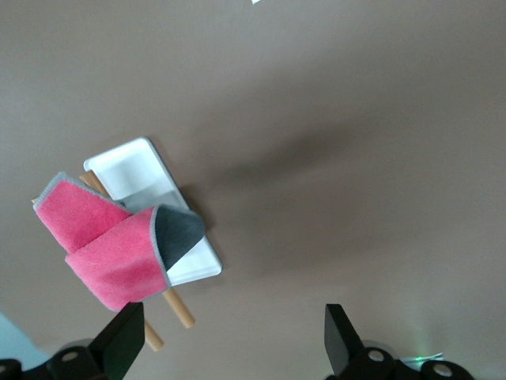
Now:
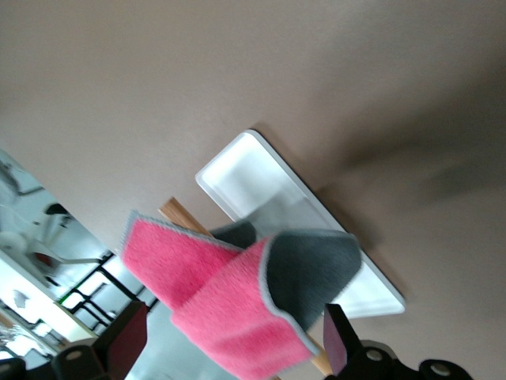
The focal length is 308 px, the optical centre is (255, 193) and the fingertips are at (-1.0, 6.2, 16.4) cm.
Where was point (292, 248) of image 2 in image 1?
[165, 217]
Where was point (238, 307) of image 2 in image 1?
[132, 245]
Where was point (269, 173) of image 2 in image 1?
[150, 170]
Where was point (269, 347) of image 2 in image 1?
[141, 279]
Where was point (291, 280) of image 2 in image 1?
[162, 237]
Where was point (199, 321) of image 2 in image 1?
[98, 255]
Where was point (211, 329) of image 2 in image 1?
[106, 262]
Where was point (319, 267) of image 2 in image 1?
[178, 232]
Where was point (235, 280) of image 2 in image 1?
[132, 227]
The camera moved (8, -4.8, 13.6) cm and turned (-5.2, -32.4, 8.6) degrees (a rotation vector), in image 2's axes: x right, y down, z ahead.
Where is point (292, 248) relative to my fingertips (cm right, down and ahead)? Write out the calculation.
Match in image 1: (165, 217)
Lens distortion: small
Without the rotation = (165, 217) rotated by (5.2, 32.4, -8.6) degrees = (346, 188)
Shift in y = 188 - 248 = -60 px
Pixels from centre = 188 - 193 = -5 px
Depth = (focal length × move down - pixels from centre × move ahead) / shift = (308 × (-4.8) - (-5) × 13.6) / (-60) = (-1478.4 - (-68)) / (-60) = -1410.4 / (-60) = 23.5 cm
Right of the camera = (x - centre x) × depth / focal length = (292 - 255) × 23.5 / 308 = 2.8 cm
Down from the camera = (y - centre y) × depth / focal length = (248 - 193) × 23.5 / 308 = 4.2 cm
Offset = (right, down, depth) - fingertips = (2.8, 4.2, 23.5) - (-1.0, 6.2, 16.4) = (3.8, -2.0, 7.1) cm
Would closing now pinch that exact spot? no
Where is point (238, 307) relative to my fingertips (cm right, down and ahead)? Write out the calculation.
Match in image 1: (132, 245)
Lens distortion: small
Without the rotation = (132, 245) rotated by (5.2, 32.4, -8.6) degrees = (319, 218)
Shift in y = 218 - 307 = -89 px
Pixels from centre = 218 - 193 = 25 px
Depth = (focal length × move down - pixels from centre × move ahead) / shift = (308 × (-4.8) - 25 × 13.6) / (-89) = (-1478.4 - 340) / (-89) = -1818.4 / (-89) = 20.4 cm
Right of the camera = (x - centre x) × depth / focal length = (238 - 255) × 20.4 / 308 = -1.1 cm
Down from the camera = (y - centre y) × depth / focal length = (307 - 193) × 20.4 / 308 = 7.6 cm
Offset = (right, down, depth) - fingertips = (-1.1, 7.6, 20.4) - (-1.0, 6.2, 16.4) = (-0.1, 1.4, 4.0) cm
Would closing now pinch that exact spot? no
